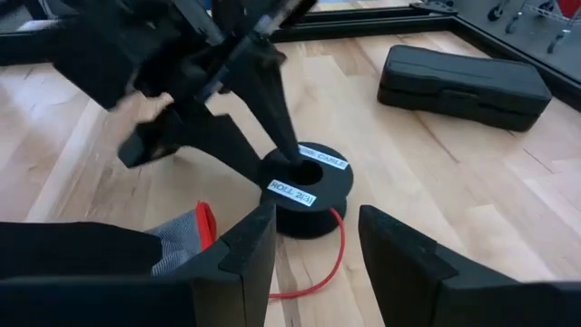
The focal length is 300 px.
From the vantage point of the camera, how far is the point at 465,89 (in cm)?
29.0

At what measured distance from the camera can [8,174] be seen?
9.89 inches

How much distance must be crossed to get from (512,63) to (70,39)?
39.7 centimetres

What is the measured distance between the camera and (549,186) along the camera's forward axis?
0.796ft

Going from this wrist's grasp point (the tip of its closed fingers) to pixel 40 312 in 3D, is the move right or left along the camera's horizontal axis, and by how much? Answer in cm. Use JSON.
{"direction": "left", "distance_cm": 4.1}

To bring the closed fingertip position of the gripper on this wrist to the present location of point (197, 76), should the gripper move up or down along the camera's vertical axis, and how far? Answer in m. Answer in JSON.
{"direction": "up", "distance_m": 0.075}

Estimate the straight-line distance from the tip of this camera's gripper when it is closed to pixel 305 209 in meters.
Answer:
0.076

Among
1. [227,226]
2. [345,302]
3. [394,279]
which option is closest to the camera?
[394,279]

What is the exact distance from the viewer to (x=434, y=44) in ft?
1.473

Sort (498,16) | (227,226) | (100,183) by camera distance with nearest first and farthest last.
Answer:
(227,226) → (100,183) → (498,16)

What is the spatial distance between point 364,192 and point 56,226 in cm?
22.5

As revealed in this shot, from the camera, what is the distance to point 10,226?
0.203 meters

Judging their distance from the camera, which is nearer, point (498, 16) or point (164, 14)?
point (164, 14)

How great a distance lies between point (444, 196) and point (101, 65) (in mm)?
246

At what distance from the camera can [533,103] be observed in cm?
27.4

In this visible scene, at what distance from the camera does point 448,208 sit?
0.226 metres

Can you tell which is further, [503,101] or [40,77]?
[40,77]

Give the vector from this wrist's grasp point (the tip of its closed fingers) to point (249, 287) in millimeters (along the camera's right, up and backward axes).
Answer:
(-20, -9, 44)

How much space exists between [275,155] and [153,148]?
0.092 m

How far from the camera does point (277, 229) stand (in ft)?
0.681

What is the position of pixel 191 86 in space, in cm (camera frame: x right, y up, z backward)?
(-6.6, 5.2, -19.3)

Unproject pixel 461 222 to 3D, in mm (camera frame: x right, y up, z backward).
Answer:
(126, -42, -217)

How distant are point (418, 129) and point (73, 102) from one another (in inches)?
15.01

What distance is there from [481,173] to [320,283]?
0.176m

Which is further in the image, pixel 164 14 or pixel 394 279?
pixel 164 14

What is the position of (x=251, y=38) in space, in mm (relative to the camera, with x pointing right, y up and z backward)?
(-25, 77, -178)

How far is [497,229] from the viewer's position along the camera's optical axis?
21.2 centimetres
